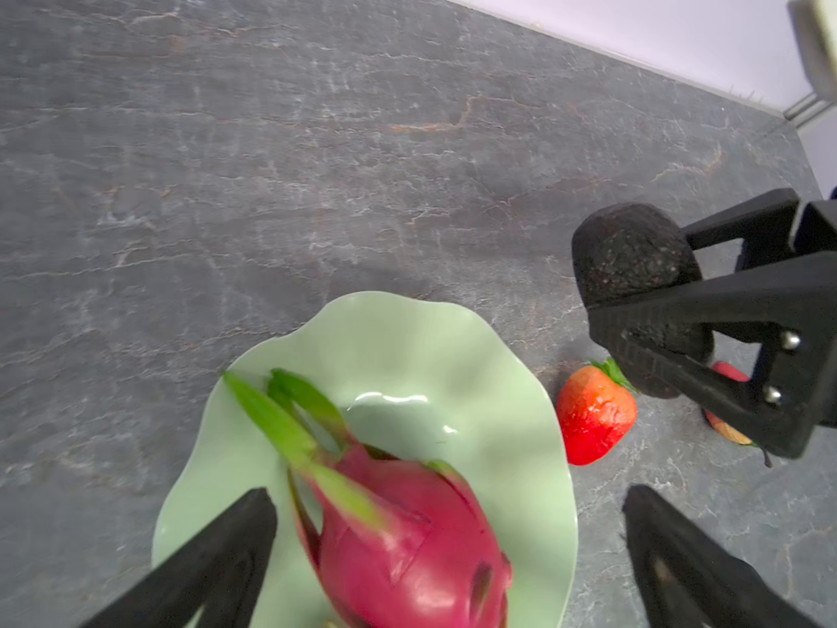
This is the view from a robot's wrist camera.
Reaching the dragon fruit at (x=411, y=565) means the fingers travel 12 millimeters left, 82 millimeters down and 33 millimeters forward.
The camera is separated from the bowl at (x=436, y=391) by 266 millimeters.
